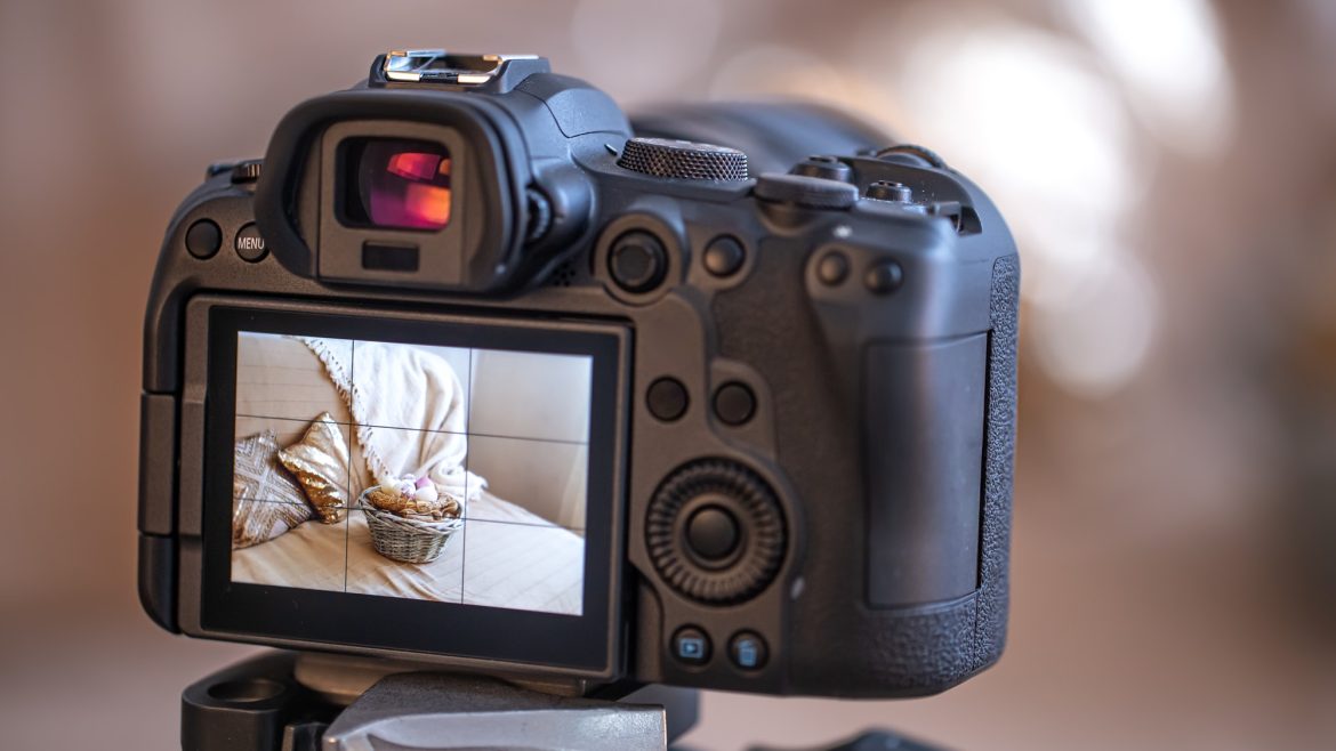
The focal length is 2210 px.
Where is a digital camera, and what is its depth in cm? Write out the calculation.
Pixel: (587, 392)
Opposite edges: (146, 358), (1007, 425)
Size in the image = √((1007 - 146)² + (425 - 358)²) = 864 px
Real size ≈ 13.2 cm
Distance = focal length × real size / size in the image = 2210 × 13.2 / 864 = 33.8 cm
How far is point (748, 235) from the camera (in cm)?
33.4
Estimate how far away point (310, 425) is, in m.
0.347
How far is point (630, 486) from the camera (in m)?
0.335
